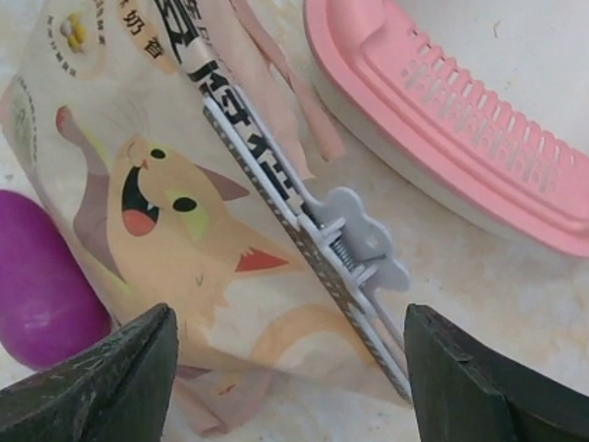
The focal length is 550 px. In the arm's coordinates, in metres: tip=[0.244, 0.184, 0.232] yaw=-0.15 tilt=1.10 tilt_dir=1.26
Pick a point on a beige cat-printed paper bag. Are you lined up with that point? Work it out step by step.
Beige cat-printed paper bag: at (154, 206)
Going straight down, the gripper lands at: (228, 334)
Gap right in the picture ≈ -0.035 m
Gap up in the picture ≈ 0.057 m
Picture right, in the arm's axes = (cos(yaw), sin(yaw)) = (cos(-0.15), sin(-0.15)) = (0.989, -0.149)
Picture up, in the arm's axes = (-sin(yaw), cos(yaw)) = (0.149, 0.989)
Move = gap right × picture right + gap up × picture up = -0.035 × (0.989, -0.149) + 0.057 × (0.149, 0.989) = (-0.026, 0.062) m
Target = tip + move = (0.244, 0.184) + (-0.026, 0.062) = (0.218, 0.246) m
Length of the move = √((-0.026)² + 0.062²) = 0.067 m
Lined up (within 0.02 m)? 0.067 ≥ 0.02, so no
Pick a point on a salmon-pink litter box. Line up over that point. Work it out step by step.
Salmon-pink litter box: at (533, 59)
Going straight down, the gripper lands at: (228, 334)
Gap right in the picture ≈ 0.272 m
Gap up in the picture ≈ 0.239 m
Picture right, in the arm's axes = (cos(yaw), sin(yaw)) = (cos(-0.15), sin(-0.15)) = (0.989, -0.149)
Picture up, in the arm's axes = (-sin(yaw), cos(yaw)) = (0.149, 0.989)
Move = gap right × picture right + gap up × picture up = 0.272 × (0.989, -0.149) + 0.239 × (0.149, 0.989) = (0.305, 0.196) m
Target = tip + move = (0.244, 0.184) + (0.305, 0.196) = (0.549, 0.380) m
Length of the move = √(0.305² + 0.196²) = 0.363 m
Lined up already (within 0.02 m)? 0.363 ≥ 0.02, so no
